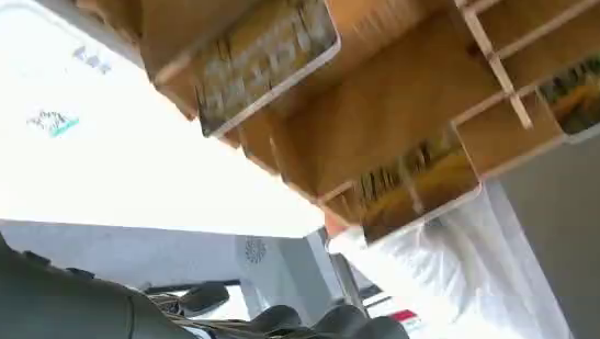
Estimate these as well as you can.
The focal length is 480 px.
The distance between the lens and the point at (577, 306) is 14in.
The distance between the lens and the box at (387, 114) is 9in.
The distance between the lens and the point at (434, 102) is 9in.
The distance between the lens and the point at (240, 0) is 7in.
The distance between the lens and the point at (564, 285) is 14in.
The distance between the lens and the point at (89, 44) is 9in.
